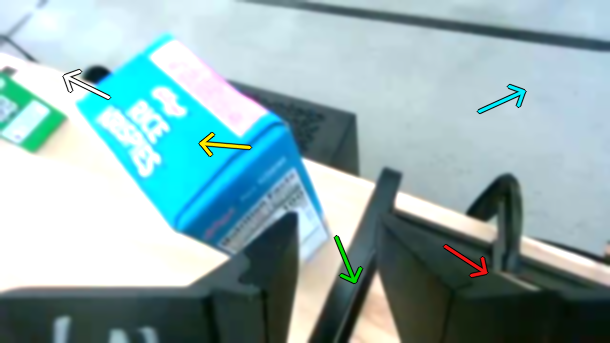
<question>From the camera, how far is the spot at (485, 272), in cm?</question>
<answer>6.3</answer>
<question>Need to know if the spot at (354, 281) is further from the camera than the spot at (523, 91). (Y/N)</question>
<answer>N</answer>
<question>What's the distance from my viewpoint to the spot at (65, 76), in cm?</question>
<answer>31.1</answer>
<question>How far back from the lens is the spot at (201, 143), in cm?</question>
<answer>9.2</answer>
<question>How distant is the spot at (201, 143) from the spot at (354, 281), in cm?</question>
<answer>10.4</answer>
